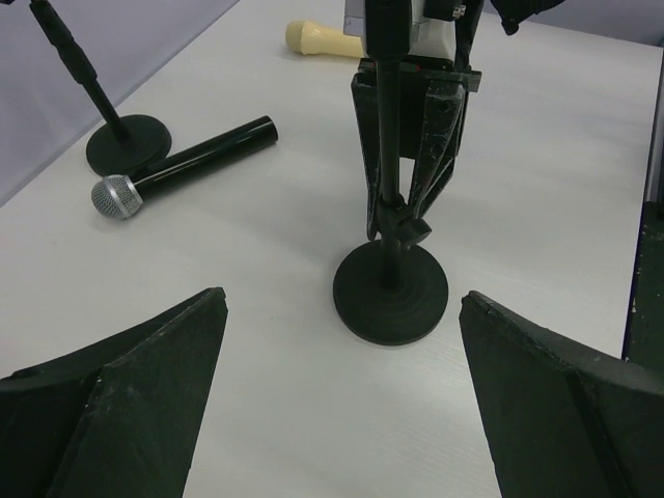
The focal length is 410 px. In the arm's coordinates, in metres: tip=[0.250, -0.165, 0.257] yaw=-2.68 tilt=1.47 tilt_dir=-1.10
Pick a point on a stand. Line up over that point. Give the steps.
Stand: at (390, 284)
Going straight down, the gripper lands at: (364, 430)
Error right in the picture ~ 0.029 m
Error up in the picture ~ 0.128 m
Picture right, in the arm's axes = (cos(yaw), sin(yaw)) = (cos(-2.68), sin(-2.68)) = (-0.895, -0.445)
Picture up, in the arm's axes = (-sin(yaw), cos(yaw)) = (0.445, -0.895)
Move = error right * picture right + error up * picture up = 0.029 * (-0.895, -0.445) + 0.128 * (0.445, -0.895) = (0.031, -0.127) m
Target = tip + move = (0.250, -0.165) + (0.031, -0.127) = (0.281, -0.292) m
Distance to move = sqrt(0.031**2 + (-0.127)**2) = 0.131 m
Already lined up (within 0.02 m)? 0.131 >= 0.02, so no
